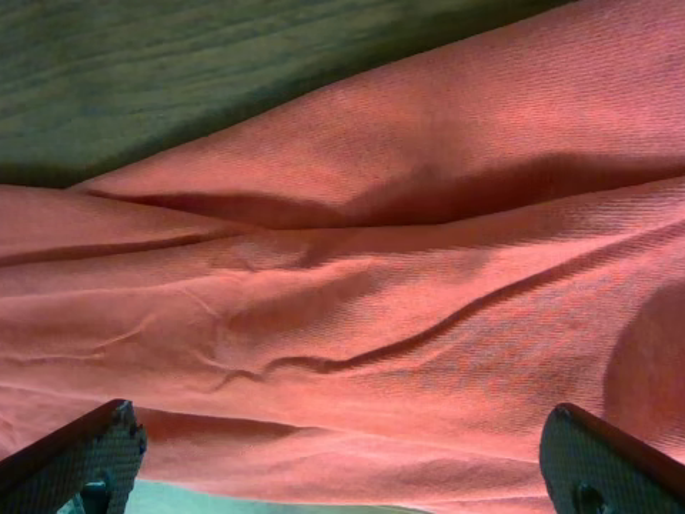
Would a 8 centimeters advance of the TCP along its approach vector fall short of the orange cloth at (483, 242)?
no

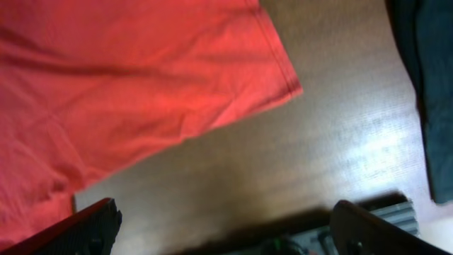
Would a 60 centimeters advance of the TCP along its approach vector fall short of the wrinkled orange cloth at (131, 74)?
no

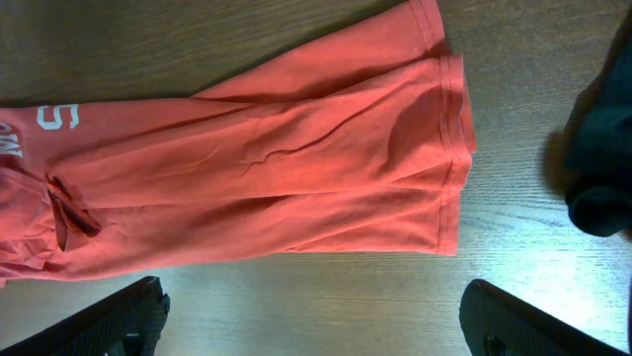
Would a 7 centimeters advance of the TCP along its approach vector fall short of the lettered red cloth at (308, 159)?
yes

